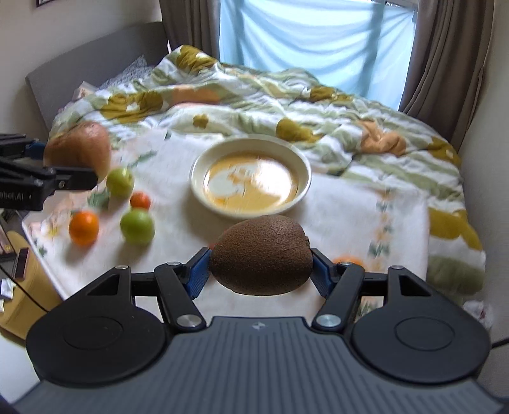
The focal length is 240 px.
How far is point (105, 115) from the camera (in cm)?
89.0
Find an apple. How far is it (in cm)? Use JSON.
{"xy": [136, 223], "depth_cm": 29.1}
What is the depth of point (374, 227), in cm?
34.2
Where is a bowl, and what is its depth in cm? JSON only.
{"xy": [266, 147], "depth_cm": 44.7}
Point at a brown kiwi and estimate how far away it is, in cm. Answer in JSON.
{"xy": [262, 256], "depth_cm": 11.2}
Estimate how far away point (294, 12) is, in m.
1.151
